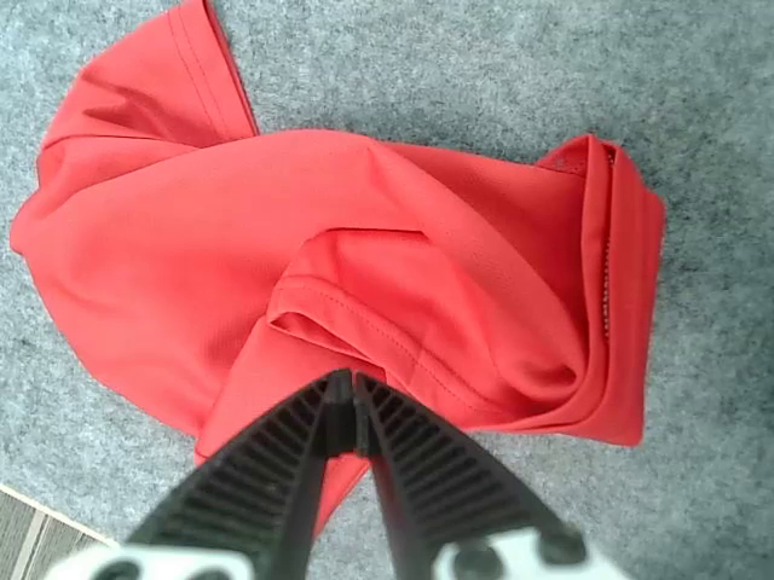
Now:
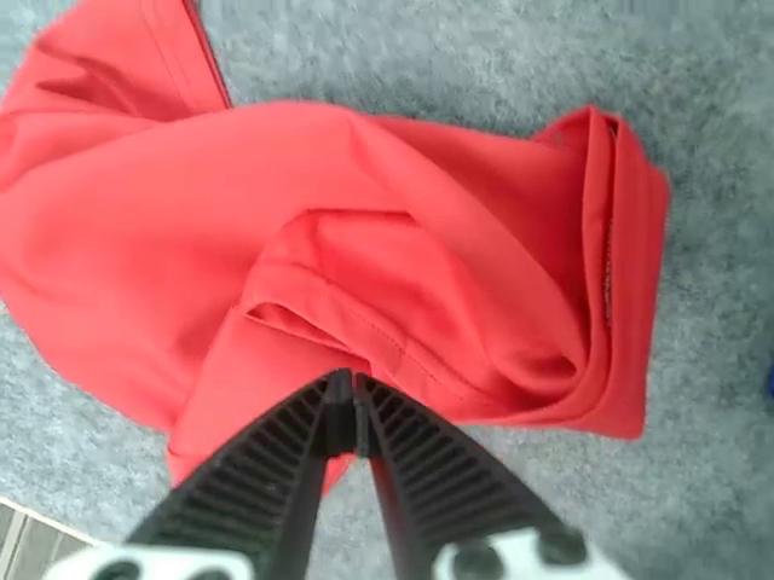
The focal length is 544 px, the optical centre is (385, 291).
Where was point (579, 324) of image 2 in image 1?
[580, 336]
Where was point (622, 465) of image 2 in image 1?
[626, 478]
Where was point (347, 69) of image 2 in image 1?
[366, 99]
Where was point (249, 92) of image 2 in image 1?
[275, 120]
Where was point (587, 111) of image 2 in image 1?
[586, 139]
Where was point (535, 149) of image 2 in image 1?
[539, 173]
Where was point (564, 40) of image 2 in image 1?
[566, 73]
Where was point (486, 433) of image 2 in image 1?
[495, 444]
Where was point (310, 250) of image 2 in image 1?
[330, 266]
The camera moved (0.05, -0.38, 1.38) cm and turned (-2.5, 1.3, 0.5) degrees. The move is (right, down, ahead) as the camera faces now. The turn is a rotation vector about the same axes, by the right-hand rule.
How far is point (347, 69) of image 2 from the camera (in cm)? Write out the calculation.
In image 1: (366, 99)
Lens distortion: small
Corrected for the turn = (366, 99) rotated by (2.5, -1.3, -0.5) degrees = (351, 72)
Parallax in x = 351 - 347 = 4 px, too small to triangulate
Depth ≈ 21.4 cm
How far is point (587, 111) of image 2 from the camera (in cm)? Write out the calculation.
In image 1: (586, 139)
Lens distortion: small
Corrected for the turn = (586, 139) rotated by (2.5, -1.3, -0.5) degrees = (573, 113)
Parallax in x = 573 - 587 = -14 px
Pixels from centre = 573 - 385 = 188 px
Depth = (focal length × move right - pixels from centre × move ahead) / parallax = (544 × 0.05 - 188 × 1.38) / (-14) = (27.2 - 259.44) / (-14) = -232.24 / (-14) = 16.6 cm
